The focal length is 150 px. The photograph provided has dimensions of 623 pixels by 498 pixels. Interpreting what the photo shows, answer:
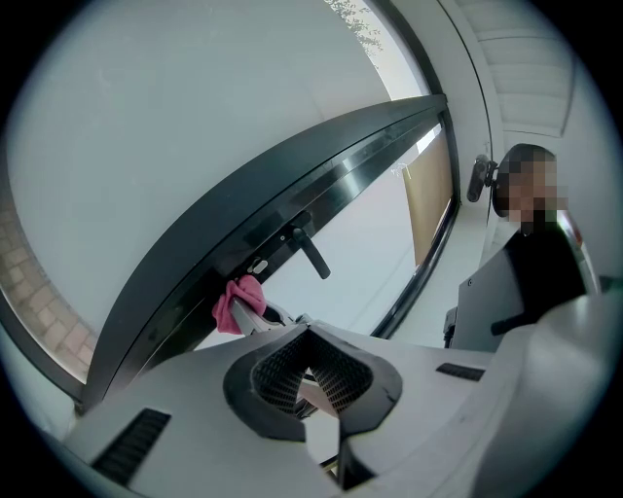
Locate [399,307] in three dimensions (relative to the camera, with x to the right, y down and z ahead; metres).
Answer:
(0.521, 0.388, 0.776)

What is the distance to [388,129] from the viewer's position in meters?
0.34

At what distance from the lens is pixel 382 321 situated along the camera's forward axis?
74.9cm

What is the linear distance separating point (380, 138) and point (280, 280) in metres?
0.46

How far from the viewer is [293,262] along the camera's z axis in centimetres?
36.5

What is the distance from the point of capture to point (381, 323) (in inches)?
29.32

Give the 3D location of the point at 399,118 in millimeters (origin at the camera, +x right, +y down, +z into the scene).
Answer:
(285, -417, 355)

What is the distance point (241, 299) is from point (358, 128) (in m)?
0.45

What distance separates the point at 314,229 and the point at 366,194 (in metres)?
0.24

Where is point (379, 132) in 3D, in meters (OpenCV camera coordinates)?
(0.176, -0.299, 0.320)

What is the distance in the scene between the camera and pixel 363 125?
0.30 metres

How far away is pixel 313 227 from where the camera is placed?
0.32 m

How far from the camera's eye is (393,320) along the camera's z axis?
756 millimetres

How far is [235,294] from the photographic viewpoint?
0.766ft

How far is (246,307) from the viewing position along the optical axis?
0.22 metres

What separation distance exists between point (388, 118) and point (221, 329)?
26.32 inches
